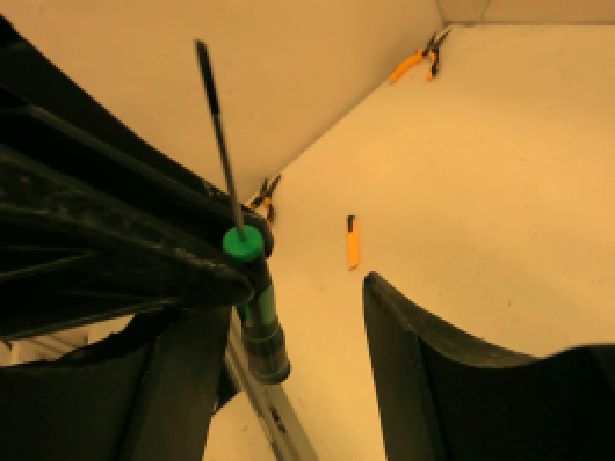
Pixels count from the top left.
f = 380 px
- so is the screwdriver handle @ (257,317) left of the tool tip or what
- Yes
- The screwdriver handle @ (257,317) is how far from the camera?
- 12.9 cm
